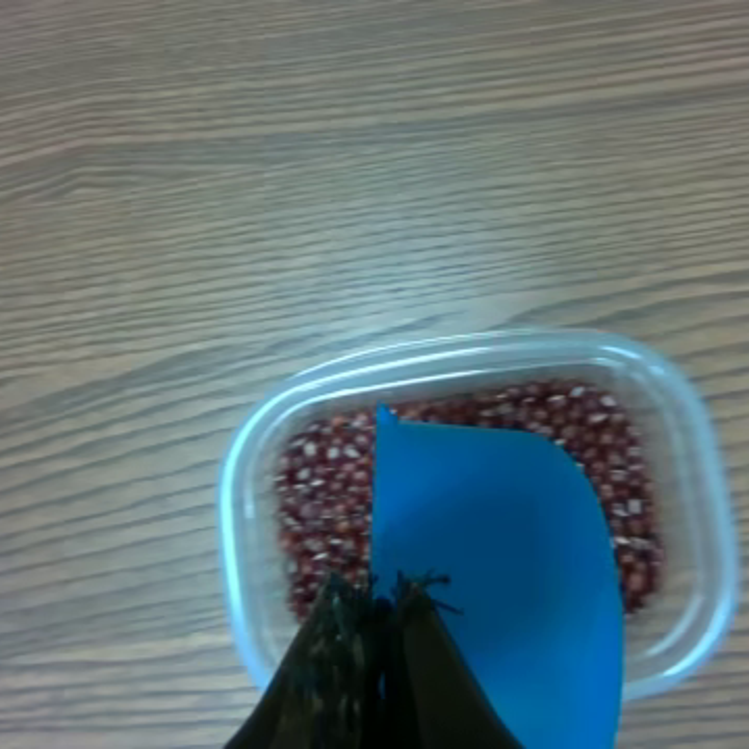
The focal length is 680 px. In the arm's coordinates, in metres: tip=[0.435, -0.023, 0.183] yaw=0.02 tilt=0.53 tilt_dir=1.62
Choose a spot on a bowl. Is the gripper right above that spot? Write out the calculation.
Bowl: at (435, 367)
Spot straight below the gripper: (402, 502)
Offset right in the picture ≈ 0.011 m
Offset up in the picture ≈ 0.049 m
Picture right, in the arm's axes = (cos(yaw), sin(yaw)) = (cos(0.02), sin(0.02)) = (1.000, 0.020)
Picture up, in the arm's axes = (-sin(yaw), cos(yaw)) = (-0.020, 1.000)
Move = offset right * picture right + offset up * picture up = 0.011 * (1.000, 0.020) + 0.049 * (-0.020, 1.000) = (0.010, 0.049) m
Goal = tip + move = (0.435, -0.023) + (0.010, 0.049) = (0.445, 0.026) m
Distance to move = sqrt(0.010^2 + 0.049^2) = 0.050 m
Lined up (within 0.02 m)? 0.050 >= 0.02, so no
